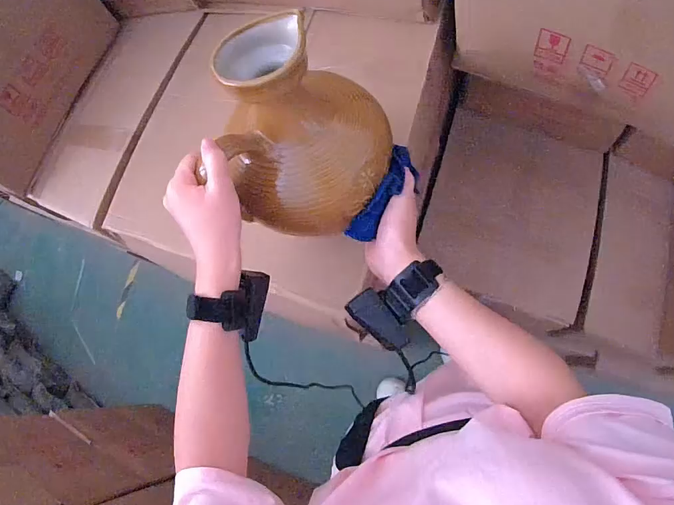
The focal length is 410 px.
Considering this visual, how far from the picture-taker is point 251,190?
0.418 meters

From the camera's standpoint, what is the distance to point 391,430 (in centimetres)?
44.8

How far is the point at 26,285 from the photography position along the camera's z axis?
1937 millimetres

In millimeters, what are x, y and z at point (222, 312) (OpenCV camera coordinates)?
(-99, 52, 347)

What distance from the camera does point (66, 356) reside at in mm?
1678

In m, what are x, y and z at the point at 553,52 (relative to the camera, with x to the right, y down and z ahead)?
(0.325, -0.295, 0.497)

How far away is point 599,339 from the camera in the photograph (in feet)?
2.681

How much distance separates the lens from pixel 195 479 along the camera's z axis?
0.300 m

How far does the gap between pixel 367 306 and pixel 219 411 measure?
0.580 feet

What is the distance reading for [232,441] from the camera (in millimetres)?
345

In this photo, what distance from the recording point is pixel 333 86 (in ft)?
1.304

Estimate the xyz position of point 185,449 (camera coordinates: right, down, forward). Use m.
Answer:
(-0.137, 0.181, 0.327)

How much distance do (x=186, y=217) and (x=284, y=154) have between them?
0.115m

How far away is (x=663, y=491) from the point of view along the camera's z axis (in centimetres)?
15.2
